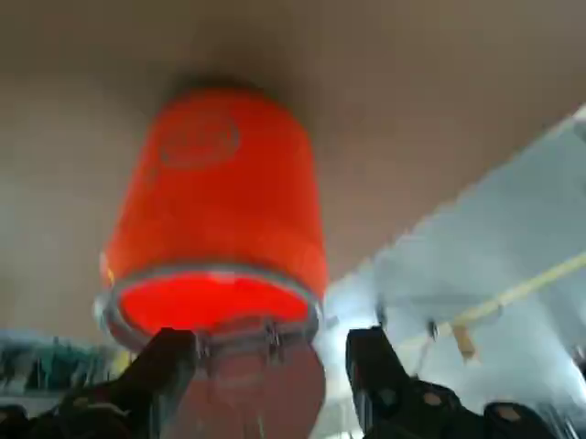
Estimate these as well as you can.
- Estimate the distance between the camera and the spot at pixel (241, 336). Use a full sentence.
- The distance between the lens and the spot at pixel (241, 336) is 300 mm.
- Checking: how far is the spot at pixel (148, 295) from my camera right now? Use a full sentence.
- Along the camera's viewing axis, the spot at pixel (148, 295) is 280 mm out.
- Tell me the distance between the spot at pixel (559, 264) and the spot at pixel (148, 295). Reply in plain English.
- Straight-line distance, the spot at pixel (559, 264) to the spot at pixel (148, 295): 2395 mm.
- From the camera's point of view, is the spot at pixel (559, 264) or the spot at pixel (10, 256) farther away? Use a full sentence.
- In this photo, of the spot at pixel (10, 256) and the spot at pixel (559, 264), the more distant one is the spot at pixel (559, 264).
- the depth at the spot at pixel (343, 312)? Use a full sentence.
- Seen from the camera, the spot at pixel (343, 312) lies at a depth of 2250 mm.
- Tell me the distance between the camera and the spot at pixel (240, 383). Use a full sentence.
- The spot at pixel (240, 383) lies at roughly 275 mm from the camera.
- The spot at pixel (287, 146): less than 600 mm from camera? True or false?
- True
